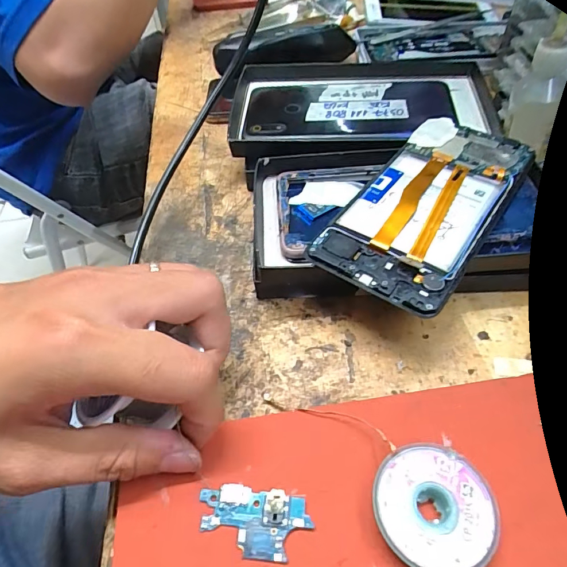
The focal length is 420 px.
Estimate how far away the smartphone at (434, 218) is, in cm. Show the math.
Edges: (470, 129), (366, 292)
Real size across the line of sight ≈ 10.7 cm
Size in pixels = √((470 - 366)² + (292 - 129)²) = 193 px
Depth = focal length × real size / size in pixels = 420 × 10.7 / 193 = 23.3 cm
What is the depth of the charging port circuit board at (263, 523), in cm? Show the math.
Edges: (202, 515), (312, 530)
Real size across the line of sight ≈ 4.4 cm
Size in pixels = √((312 - 202)² + (530 - 515)²) = 111 px
Depth = focal length × real size / size in pixels = 420 × 4.4 / 111 = 16.6 cm
